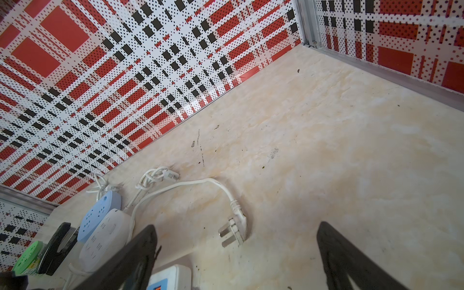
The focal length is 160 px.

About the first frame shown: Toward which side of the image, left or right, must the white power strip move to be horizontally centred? right
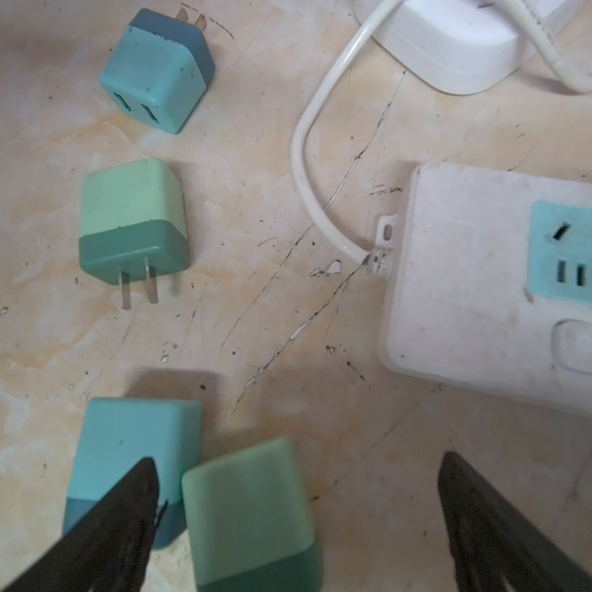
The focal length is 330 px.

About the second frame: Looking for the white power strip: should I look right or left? right
